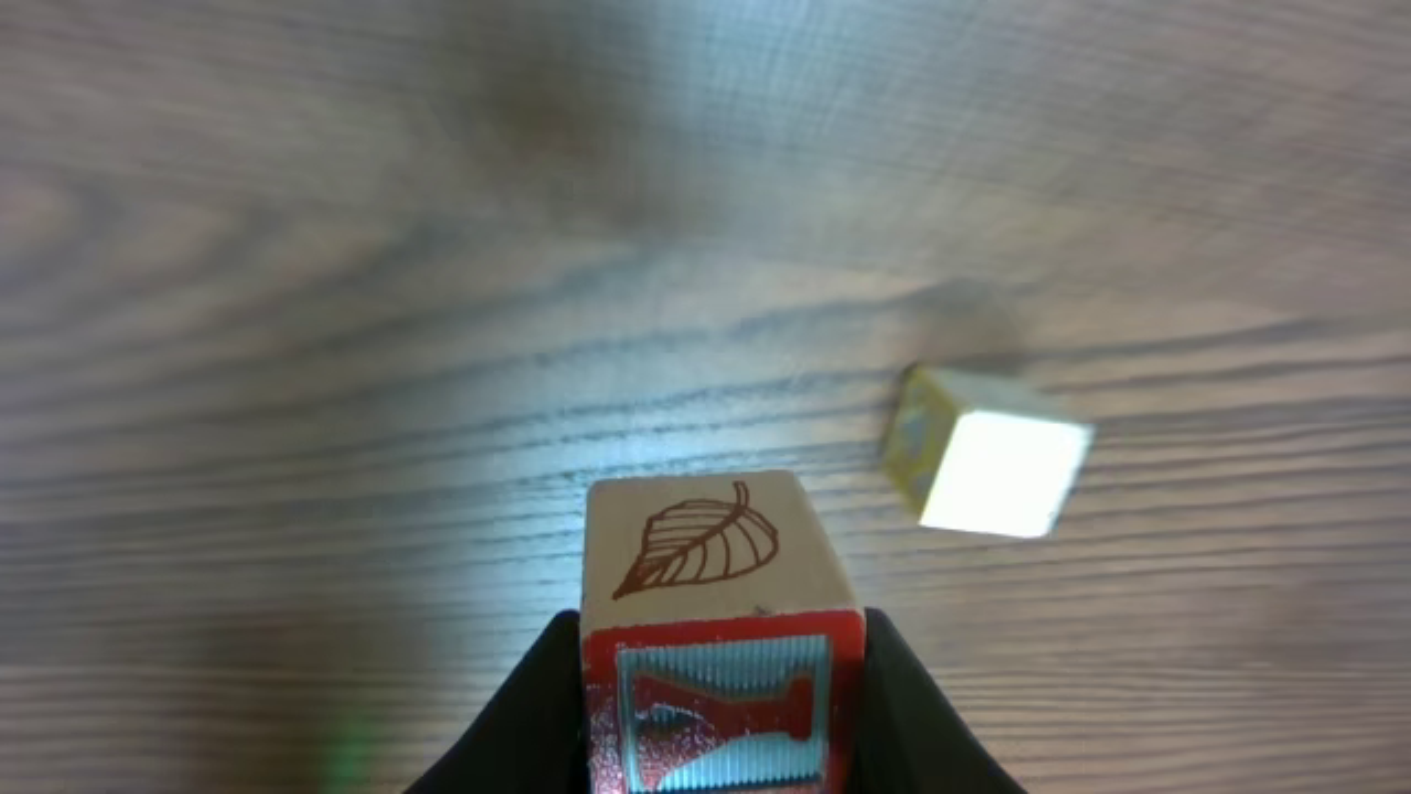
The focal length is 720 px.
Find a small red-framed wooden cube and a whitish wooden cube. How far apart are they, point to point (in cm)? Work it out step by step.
Small red-framed wooden cube: at (722, 614), depth ≈ 7.7 cm
Whitish wooden cube: at (986, 444), depth ≈ 15.7 cm
Difference in the image plane ≈ 6.1 cm
Depth difference = 15.7 - 7.7 = 8.0 cm
Total distance = √(difference in the image plane² + depth difference²) = √(6.1² + 8.0²) = 10.1 cm
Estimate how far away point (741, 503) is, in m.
0.098
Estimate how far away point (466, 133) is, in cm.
14.6
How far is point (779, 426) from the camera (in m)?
0.182
